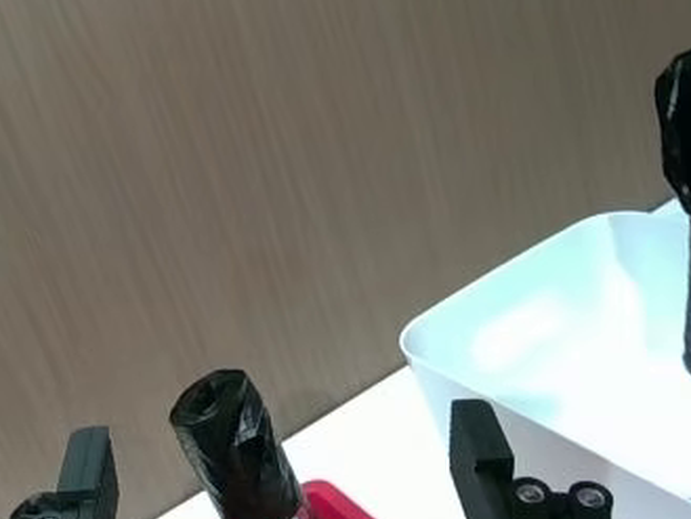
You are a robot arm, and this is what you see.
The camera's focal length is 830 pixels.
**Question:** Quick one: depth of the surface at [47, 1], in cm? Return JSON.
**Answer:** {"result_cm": 47.8}

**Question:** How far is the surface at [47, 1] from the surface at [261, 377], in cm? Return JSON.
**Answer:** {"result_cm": 30.5}

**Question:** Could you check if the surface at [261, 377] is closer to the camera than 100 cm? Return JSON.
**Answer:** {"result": true}

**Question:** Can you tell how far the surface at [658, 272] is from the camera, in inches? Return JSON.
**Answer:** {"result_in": 22.0}

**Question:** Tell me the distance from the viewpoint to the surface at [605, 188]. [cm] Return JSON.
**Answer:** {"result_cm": 77.0}

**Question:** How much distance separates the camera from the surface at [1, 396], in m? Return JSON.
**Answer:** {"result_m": 0.513}

